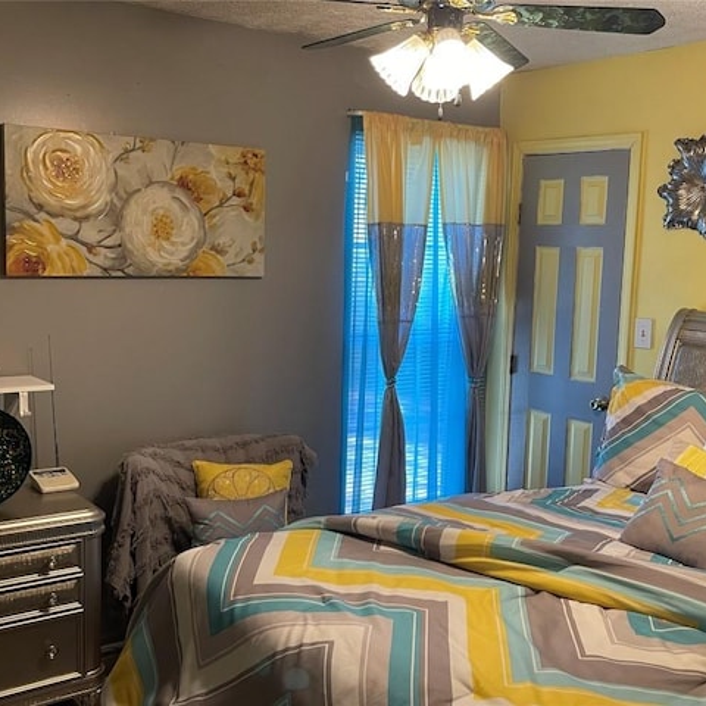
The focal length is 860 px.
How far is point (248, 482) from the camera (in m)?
3.266
